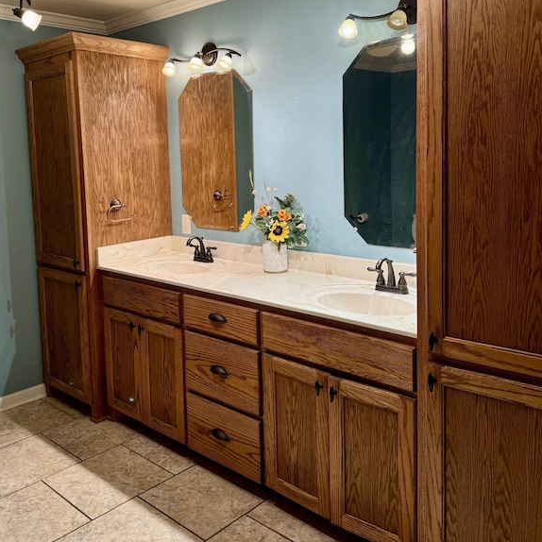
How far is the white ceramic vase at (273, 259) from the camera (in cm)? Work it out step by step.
Edges: (269, 241), (270, 273)
Real size ≈ 16.0 cm
Size in the image = √((270 - 269)² + (273 - 241)²) = 32 px
Focal length ≈ 580 px
Depth = focal length · real size / size in the image = 580 · 16.0 / 32 = 290.0 cm
